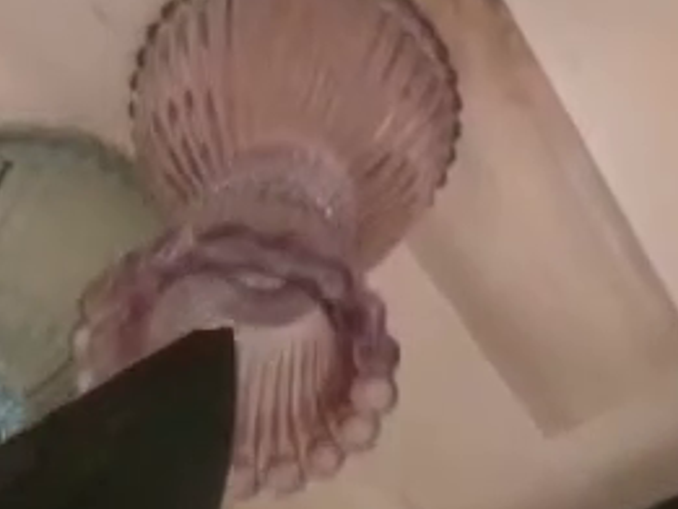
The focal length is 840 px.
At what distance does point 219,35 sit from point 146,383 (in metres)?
0.089

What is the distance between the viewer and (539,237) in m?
0.190

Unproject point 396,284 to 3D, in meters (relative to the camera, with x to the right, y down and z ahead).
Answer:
(0.014, 0.007, 0.197)

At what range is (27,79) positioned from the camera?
0.576 ft

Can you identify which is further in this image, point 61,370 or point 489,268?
point 489,268

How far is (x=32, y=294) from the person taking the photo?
0.168m

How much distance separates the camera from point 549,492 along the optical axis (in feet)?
0.748

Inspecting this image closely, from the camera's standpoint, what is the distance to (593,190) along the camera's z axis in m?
0.184

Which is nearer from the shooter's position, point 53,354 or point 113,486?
point 113,486

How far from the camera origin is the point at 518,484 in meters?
0.227

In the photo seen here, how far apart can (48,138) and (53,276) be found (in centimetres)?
3.1

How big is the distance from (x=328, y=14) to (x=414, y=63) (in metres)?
0.019

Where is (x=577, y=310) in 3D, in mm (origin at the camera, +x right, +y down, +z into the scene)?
(57, 13, 199)

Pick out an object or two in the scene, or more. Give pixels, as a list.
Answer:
- pink glass holder [263, 206]

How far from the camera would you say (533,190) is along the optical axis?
7.25 inches

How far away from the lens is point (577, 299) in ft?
0.648

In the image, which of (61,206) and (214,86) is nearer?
(214,86)
